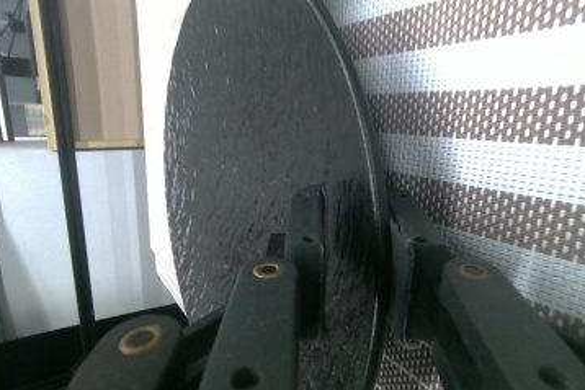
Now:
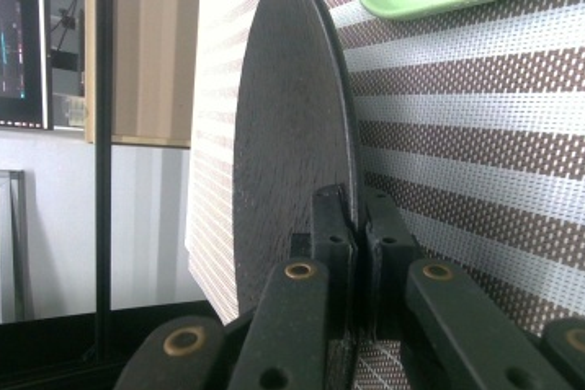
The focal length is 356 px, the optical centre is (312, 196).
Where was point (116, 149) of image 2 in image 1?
[82, 155]
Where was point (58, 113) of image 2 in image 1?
[17, 123]
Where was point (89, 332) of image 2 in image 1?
[76, 344]
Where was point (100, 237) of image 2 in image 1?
[75, 247]
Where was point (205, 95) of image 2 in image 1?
[150, 91]
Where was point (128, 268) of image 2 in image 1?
[110, 275]
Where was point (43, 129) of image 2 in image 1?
[3, 142]
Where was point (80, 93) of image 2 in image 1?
[38, 100]
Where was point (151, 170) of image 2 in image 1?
[122, 174]
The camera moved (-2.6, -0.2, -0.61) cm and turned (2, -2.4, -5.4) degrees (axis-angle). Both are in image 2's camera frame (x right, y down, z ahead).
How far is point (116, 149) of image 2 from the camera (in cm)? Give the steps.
Match in image 1: (82, 155)
Lens distortion: small
With the camera's turn undone = (82, 155) rotated by (-2, 2.4, 5.4) degrees = (108, 148)
Parallax in x = 108 - 116 = -8 px, too small to triangulate
Depth ≈ 130.1 cm
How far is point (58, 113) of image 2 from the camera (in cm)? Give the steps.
Match in image 1: (17, 123)
Lens distortion: small
With the camera's turn undone = (17, 123) rotated by (-2, 2.4, 5.4) degrees = (51, 112)
Parallax in x = 51 - 58 = -7 px, too small to triangulate
Depth ≈ 154.4 cm
